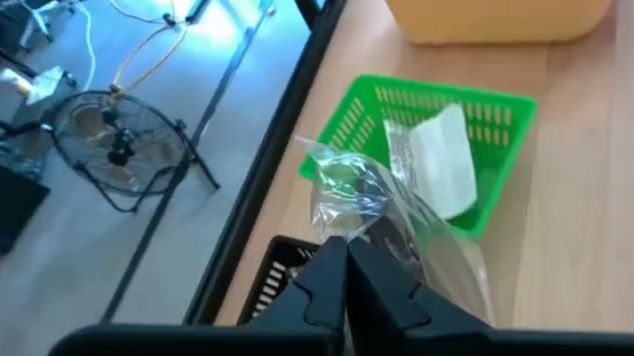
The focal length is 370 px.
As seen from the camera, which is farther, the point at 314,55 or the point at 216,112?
the point at 216,112

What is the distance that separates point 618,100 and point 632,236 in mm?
113

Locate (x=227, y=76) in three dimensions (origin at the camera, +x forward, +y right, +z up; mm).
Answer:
(2128, -517, 584)

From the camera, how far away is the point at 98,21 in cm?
340.9

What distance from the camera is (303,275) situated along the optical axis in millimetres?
77

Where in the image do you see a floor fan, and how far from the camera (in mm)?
[116,150], 1522 mm

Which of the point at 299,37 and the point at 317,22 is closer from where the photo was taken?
the point at 317,22

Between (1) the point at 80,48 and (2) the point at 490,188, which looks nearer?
(2) the point at 490,188

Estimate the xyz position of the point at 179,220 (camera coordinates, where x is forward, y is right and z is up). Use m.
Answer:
(1.701, -0.642, -0.197)

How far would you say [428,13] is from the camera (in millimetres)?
359

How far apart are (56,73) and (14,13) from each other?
1.344 metres

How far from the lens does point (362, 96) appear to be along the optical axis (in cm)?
34.8

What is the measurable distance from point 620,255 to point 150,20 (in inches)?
132.16

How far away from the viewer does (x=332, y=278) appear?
0.251 ft

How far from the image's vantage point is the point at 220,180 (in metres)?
1.726

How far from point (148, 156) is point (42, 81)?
76.56 inches

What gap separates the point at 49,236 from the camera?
2084mm

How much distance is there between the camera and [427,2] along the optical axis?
34.7 cm
